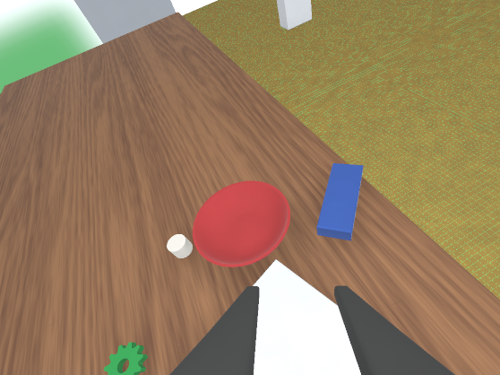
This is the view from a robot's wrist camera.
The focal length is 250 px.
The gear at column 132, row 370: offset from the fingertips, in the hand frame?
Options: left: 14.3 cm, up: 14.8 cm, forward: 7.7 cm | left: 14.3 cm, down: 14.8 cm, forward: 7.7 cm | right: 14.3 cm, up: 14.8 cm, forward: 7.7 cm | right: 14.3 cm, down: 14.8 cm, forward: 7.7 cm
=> left: 14.3 cm, down: 14.8 cm, forward: 7.7 cm
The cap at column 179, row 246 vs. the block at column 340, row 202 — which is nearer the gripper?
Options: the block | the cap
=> the block
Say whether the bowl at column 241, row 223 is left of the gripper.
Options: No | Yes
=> Yes
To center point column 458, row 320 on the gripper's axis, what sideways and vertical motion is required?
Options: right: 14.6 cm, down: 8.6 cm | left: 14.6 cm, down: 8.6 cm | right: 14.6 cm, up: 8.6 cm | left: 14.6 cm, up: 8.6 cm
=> right: 14.6 cm, down: 8.6 cm
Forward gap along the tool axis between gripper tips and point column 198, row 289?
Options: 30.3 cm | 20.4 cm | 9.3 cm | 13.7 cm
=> 13.7 cm
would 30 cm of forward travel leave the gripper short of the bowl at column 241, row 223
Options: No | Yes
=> No
